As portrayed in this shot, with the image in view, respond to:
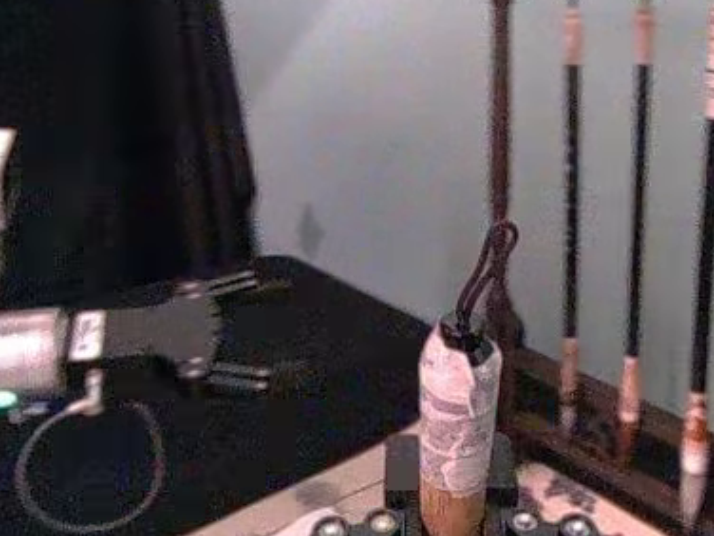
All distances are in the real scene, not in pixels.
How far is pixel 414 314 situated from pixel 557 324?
220mm

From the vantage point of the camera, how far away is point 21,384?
48.1cm

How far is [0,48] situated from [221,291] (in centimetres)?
60.0

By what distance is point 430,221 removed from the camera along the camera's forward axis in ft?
2.493

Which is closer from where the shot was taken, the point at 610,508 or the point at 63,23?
the point at 610,508

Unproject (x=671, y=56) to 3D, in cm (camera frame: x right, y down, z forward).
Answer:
(20.9, -14.0, 47.3)

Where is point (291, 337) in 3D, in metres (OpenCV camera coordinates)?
(-0.068, 0.072, 0.808)

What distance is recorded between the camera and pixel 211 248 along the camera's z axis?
1116 mm

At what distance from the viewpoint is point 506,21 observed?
0.426 meters

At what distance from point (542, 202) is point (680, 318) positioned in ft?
0.491

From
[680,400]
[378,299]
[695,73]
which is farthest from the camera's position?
[378,299]

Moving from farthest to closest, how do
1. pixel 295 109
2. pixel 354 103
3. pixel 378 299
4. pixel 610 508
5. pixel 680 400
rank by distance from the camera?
pixel 295 109
pixel 378 299
pixel 354 103
pixel 680 400
pixel 610 508

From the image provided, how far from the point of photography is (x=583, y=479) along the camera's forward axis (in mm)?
524

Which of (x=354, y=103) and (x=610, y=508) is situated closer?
(x=610, y=508)

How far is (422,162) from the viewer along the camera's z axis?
29.25 inches

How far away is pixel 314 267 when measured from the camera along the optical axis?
100.7 centimetres

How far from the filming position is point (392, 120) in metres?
0.768

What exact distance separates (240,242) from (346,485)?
2.095 feet

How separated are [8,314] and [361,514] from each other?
0.861ft

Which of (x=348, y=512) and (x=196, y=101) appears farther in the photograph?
(x=196, y=101)

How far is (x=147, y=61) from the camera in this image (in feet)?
3.446

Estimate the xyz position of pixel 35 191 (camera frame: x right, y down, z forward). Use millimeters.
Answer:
(-419, -102, 1005)

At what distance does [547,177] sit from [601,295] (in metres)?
0.105
